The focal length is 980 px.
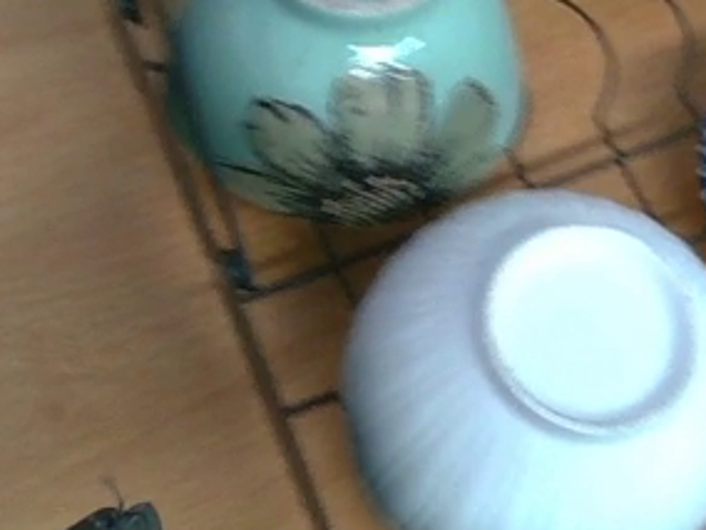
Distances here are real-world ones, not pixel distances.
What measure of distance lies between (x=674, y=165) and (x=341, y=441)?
0.15 metres

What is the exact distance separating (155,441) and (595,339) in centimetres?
14.3

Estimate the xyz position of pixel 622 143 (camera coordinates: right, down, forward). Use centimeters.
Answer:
(9.9, -4.5, 34.6)

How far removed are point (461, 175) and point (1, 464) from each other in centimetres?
16.0

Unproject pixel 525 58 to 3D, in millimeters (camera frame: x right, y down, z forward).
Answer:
(65, -78, 359)

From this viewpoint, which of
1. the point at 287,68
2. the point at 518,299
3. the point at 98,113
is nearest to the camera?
the point at 518,299

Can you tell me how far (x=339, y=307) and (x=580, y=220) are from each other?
0.340ft

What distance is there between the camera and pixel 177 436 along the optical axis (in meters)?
0.31

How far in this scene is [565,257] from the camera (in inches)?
9.33

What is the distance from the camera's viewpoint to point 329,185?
0.30 m

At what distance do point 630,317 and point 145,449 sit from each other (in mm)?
153

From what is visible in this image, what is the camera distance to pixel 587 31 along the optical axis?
364mm

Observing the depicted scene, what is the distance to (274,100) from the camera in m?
0.28

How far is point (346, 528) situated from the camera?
0.30 m

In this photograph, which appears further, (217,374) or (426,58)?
(217,374)

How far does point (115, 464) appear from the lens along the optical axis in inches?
11.93

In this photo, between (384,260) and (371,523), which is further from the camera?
(384,260)

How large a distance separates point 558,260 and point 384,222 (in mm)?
87

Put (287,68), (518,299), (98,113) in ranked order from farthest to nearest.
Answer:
(98,113), (287,68), (518,299)

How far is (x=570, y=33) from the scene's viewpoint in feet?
1.19

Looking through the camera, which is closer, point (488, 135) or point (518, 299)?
point (518, 299)

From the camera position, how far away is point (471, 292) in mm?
241

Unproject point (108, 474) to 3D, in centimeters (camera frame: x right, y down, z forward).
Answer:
(-7.0, 6.1, 30.2)
